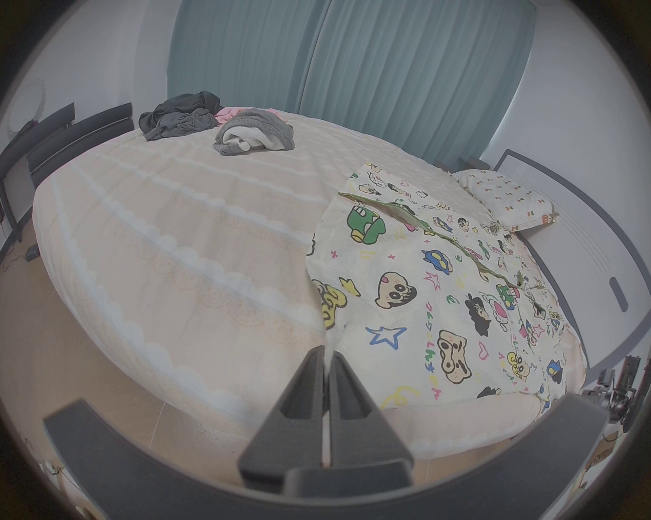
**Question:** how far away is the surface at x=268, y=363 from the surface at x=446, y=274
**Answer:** The surface at x=446, y=274 and the surface at x=268, y=363 are 21.0 cm apart.

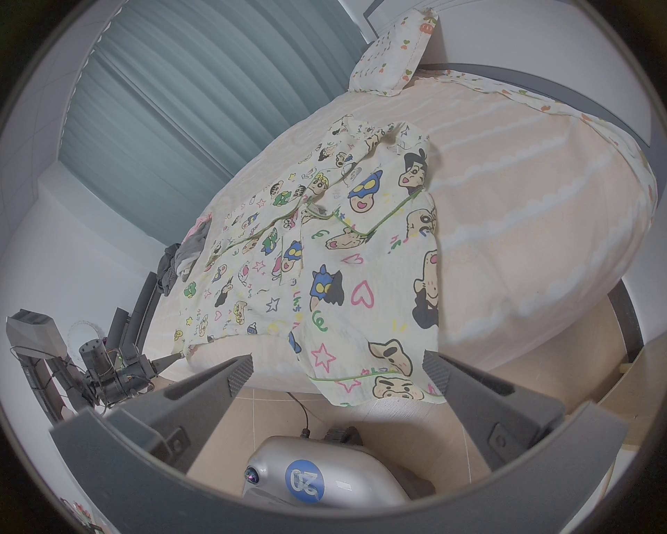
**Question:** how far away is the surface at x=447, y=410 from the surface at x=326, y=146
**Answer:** The surface at x=326, y=146 and the surface at x=447, y=410 are 72.2 cm apart.

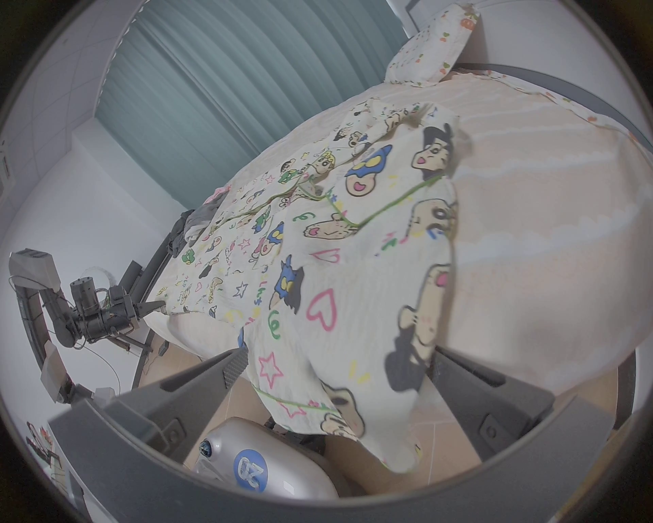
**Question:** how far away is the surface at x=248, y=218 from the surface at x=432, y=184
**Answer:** The surface at x=432, y=184 and the surface at x=248, y=218 are 31.9 cm apart.

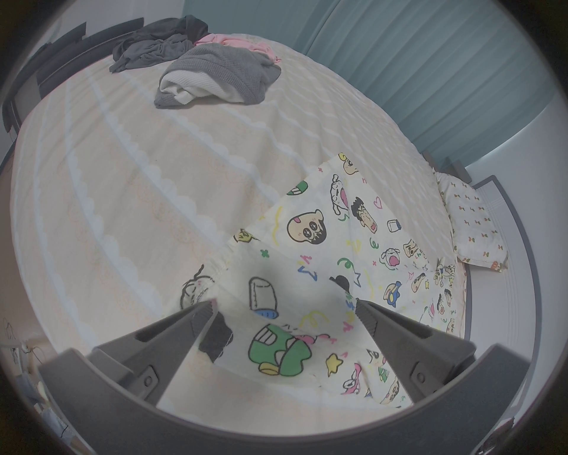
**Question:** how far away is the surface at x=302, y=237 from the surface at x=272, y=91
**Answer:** The surface at x=272, y=91 and the surface at x=302, y=237 are 32.4 cm apart.

